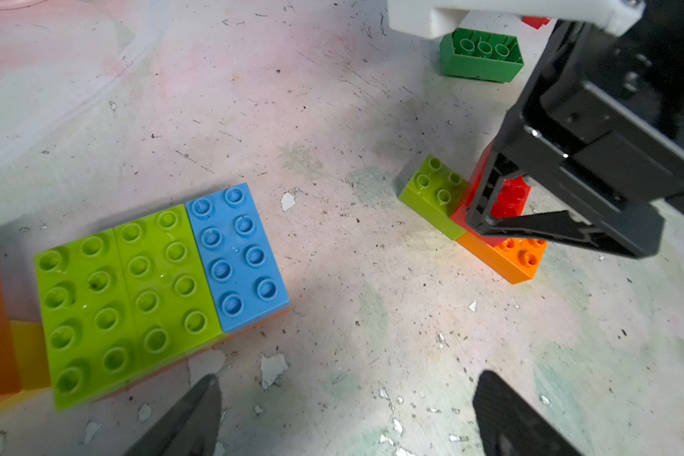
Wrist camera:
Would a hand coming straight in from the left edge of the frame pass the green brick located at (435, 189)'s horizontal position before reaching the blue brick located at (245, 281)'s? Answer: no
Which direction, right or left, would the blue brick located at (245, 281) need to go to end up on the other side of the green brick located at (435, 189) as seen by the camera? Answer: right
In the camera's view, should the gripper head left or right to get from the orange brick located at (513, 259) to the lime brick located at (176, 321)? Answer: left
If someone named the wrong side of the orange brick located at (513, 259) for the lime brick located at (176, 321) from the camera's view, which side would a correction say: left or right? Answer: left
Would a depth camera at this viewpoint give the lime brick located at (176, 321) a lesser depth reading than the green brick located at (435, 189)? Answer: yes
